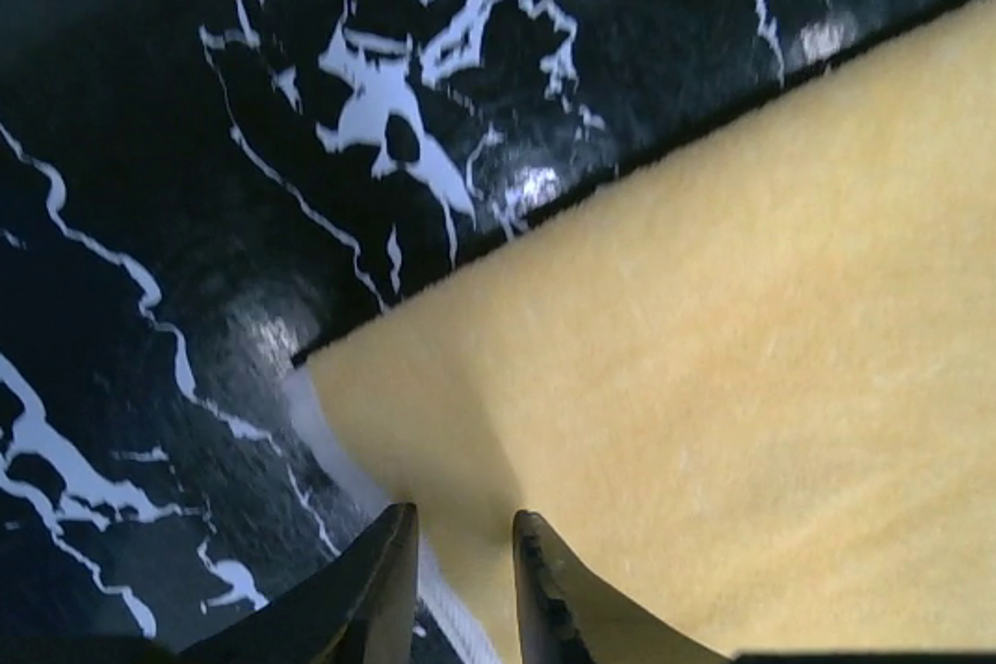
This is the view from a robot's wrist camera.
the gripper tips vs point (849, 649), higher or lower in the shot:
higher
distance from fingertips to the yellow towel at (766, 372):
72 millimetres
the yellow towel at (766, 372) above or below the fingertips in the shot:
above
